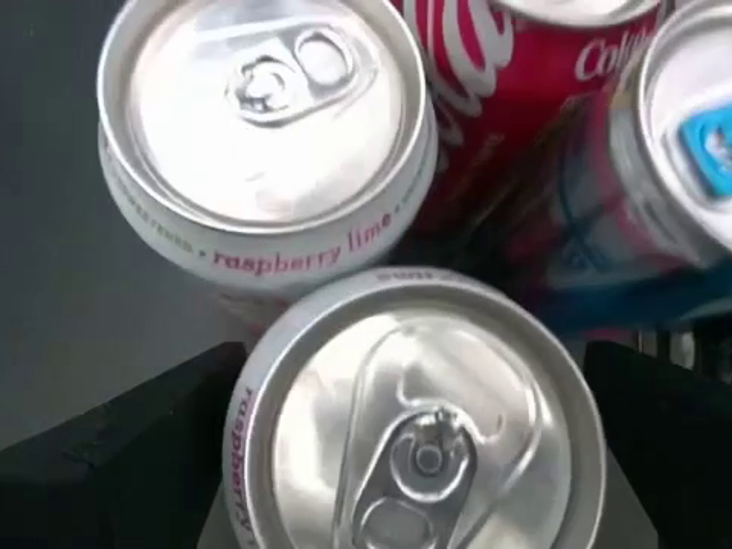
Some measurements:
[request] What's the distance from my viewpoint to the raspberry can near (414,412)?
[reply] around 0.071 m
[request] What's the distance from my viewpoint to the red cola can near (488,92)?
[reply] around 0.108 m
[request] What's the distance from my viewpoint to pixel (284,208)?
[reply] around 0.080 m
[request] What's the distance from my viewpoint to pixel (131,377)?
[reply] around 0.182 m
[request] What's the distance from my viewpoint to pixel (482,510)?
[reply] around 0.071 m
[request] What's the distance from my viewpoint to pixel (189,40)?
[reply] around 0.084 m
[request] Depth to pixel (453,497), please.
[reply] around 0.070 m
